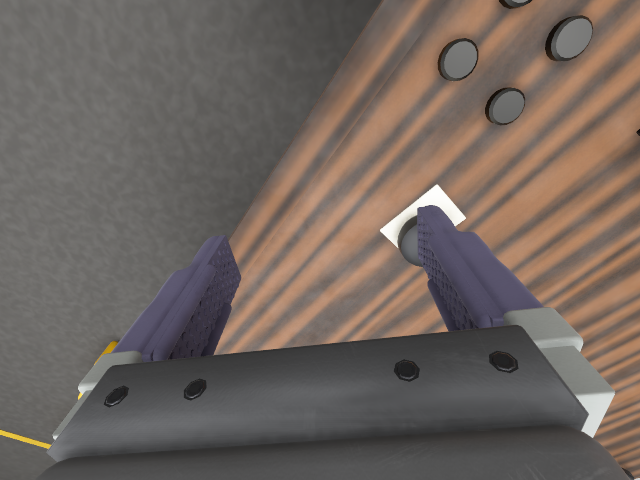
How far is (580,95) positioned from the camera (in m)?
0.344

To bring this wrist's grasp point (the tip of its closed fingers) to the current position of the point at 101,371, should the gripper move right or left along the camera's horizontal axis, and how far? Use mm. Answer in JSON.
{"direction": "left", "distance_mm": 61}

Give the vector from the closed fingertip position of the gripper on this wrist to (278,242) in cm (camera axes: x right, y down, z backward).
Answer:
(-6.5, 0.1, -29.8)

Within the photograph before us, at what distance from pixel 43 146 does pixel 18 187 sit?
268 mm

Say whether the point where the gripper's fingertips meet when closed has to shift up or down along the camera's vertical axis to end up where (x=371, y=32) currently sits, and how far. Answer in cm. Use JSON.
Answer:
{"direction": "up", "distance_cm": 22.1}

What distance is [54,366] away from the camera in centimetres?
195.5

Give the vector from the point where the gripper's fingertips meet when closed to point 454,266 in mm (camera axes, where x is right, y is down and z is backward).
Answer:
(43, 6, 55)

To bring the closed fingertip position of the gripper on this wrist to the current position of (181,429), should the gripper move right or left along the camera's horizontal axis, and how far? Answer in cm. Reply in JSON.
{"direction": "left", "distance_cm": 2.7}

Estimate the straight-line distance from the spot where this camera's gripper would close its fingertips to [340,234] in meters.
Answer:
0.291

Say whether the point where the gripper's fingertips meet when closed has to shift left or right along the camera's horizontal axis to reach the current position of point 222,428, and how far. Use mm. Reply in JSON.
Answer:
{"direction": "left", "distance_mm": 19}

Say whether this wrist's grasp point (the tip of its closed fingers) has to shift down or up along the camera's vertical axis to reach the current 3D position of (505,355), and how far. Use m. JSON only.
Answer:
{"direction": "down", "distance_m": 0.019}

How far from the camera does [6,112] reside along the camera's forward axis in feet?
3.832

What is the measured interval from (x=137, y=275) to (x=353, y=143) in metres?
1.582

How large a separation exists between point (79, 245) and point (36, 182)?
0.330 meters

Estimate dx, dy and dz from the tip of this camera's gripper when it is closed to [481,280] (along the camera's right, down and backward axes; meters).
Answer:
(0.047, 0.010, 0.064)

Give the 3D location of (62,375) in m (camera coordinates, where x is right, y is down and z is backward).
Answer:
(-1.732, 0.912, -2.002)

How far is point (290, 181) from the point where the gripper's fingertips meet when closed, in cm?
26.0

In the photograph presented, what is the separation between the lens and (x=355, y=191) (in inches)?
16.08

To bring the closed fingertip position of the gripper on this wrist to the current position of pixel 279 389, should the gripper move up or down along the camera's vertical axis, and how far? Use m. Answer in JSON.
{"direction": "down", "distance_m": 0.027}

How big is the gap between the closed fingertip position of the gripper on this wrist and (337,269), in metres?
0.326
